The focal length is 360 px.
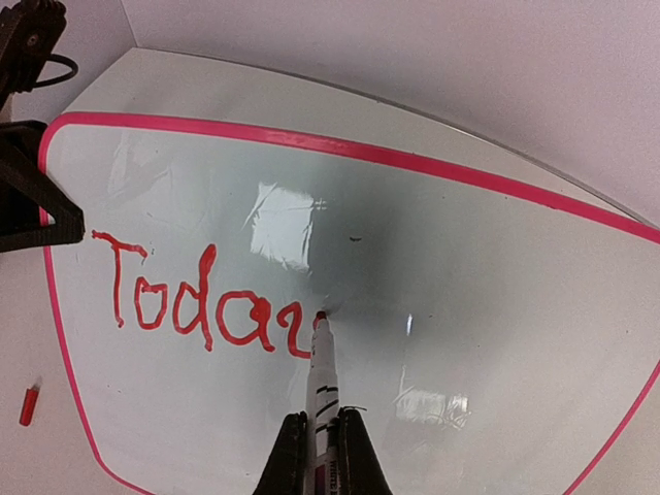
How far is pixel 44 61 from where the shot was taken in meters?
0.135

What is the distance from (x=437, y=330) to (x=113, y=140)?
16.3 centimetres

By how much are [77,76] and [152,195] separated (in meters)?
0.549

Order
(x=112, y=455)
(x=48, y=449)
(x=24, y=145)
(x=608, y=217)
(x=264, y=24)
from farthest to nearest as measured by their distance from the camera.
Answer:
(x=264, y=24) > (x=48, y=449) > (x=112, y=455) > (x=24, y=145) > (x=608, y=217)

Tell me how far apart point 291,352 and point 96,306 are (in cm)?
11.0

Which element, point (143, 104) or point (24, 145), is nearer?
point (24, 145)

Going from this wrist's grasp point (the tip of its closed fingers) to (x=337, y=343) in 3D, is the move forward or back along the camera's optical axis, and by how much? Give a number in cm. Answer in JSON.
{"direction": "forward", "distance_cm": 5.5}

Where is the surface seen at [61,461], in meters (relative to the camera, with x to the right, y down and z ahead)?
(-0.257, 0.209, 0.238)

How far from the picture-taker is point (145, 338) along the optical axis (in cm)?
16.4

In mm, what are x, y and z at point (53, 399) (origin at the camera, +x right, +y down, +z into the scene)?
(-274, 153, 265)

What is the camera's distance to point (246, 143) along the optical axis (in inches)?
5.03

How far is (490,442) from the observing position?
0.518 feet

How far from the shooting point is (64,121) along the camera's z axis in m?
0.134

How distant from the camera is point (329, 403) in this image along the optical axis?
96 millimetres

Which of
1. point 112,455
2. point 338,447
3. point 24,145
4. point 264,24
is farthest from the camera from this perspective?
point 264,24

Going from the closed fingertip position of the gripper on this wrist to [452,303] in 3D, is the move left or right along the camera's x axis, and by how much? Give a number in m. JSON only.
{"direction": "right", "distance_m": 0.053}

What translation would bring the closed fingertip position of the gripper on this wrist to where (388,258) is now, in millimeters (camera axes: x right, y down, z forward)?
(26, -49, 41)

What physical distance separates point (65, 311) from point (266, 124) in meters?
0.335

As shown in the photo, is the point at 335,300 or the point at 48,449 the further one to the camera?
the point at 48,449

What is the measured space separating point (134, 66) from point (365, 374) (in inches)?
24.24

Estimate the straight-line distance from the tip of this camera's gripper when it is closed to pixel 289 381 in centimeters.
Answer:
6.8

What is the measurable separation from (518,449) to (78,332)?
0.863 feet

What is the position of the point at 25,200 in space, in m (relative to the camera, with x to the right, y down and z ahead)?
(-0.170, -0.028, 0.152)

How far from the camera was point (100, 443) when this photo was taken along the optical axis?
0.676 feet

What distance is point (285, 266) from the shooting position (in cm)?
14.1

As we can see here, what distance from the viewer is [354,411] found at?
8.8 cm

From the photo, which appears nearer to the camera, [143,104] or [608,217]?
[608,217]
